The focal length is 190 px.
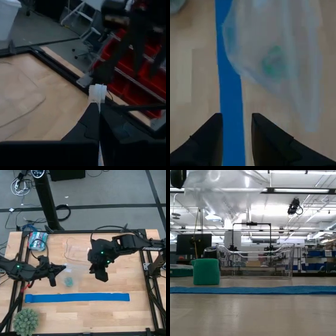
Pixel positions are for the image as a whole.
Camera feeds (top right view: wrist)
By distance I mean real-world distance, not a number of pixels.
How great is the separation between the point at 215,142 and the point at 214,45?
42.6 centimetres

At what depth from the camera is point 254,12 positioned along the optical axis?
1.580 ft

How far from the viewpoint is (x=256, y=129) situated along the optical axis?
0.092 m

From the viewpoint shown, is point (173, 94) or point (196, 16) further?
point (196, 16)

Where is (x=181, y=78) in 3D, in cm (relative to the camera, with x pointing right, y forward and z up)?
(-17.9, 46.3, 1.1)

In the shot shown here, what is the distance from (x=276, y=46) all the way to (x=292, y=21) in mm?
67

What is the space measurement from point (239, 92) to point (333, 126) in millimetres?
192

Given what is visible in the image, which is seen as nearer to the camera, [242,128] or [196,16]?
[242,128]

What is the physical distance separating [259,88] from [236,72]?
0.065 meters

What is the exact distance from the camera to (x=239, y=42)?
0.465 meters

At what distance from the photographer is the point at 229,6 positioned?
1.631 feet

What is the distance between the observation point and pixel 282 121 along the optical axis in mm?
403

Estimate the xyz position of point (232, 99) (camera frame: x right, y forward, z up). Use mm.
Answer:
(-46, 430, -36)

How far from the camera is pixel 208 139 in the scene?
70mm

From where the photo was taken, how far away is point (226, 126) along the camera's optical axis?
0.415 meters

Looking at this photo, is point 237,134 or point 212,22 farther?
point 212,22

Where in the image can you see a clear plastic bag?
(279, 44)

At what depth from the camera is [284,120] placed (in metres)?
0.403
